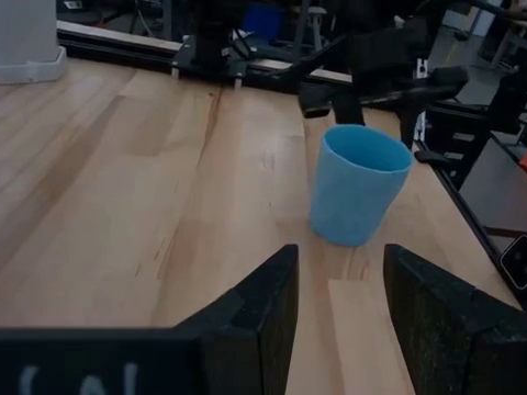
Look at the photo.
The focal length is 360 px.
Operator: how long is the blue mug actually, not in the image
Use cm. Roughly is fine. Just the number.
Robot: 12
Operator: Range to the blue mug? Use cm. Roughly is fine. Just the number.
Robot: 30
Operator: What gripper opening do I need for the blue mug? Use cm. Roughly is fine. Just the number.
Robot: 8
